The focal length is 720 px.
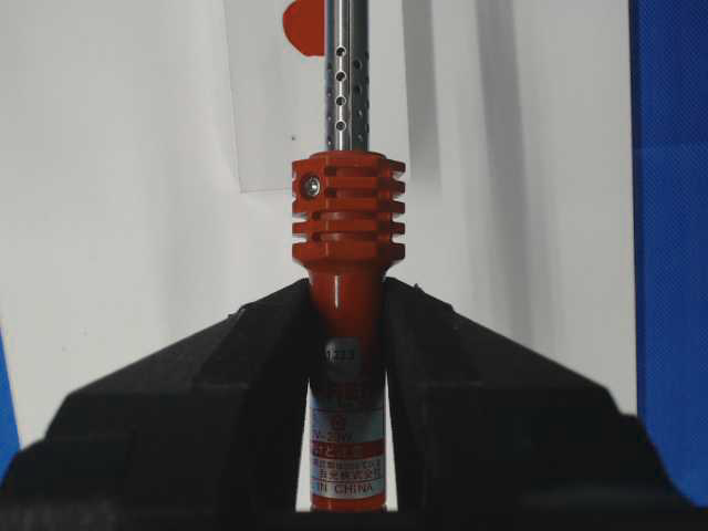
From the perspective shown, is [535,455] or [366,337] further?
[366,337]

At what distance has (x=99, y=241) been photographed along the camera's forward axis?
25.0cm

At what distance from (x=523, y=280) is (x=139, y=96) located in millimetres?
151

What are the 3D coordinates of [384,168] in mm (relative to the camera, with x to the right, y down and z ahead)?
(7, -22, 151)

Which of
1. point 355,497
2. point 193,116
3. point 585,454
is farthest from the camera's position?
point 193,116

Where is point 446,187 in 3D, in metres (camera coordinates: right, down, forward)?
(0.035, -0.032, 0.258)

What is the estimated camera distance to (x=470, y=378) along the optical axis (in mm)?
86

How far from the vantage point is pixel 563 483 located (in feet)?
0.221

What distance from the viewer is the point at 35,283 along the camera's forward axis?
250 millimetres

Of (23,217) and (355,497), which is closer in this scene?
(355,497)

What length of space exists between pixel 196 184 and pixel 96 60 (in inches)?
2.06

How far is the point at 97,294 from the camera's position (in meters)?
0.252

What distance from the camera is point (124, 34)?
0.790ft

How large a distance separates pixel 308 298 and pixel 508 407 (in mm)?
78

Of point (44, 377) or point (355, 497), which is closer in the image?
point (355, 497)

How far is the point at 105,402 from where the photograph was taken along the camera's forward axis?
0.077 m

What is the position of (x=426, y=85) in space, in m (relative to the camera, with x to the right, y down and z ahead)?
(0.027, -0.067, 0.252)

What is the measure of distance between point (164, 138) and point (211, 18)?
4.4 cm

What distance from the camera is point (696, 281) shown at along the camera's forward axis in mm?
275

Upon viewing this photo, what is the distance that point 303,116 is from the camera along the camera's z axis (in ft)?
0.781

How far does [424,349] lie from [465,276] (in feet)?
0.545

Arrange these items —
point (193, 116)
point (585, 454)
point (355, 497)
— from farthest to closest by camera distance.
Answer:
point (193, 116) → point (355, 497) → point (585, 454)

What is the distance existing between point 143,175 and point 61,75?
4.2 cm
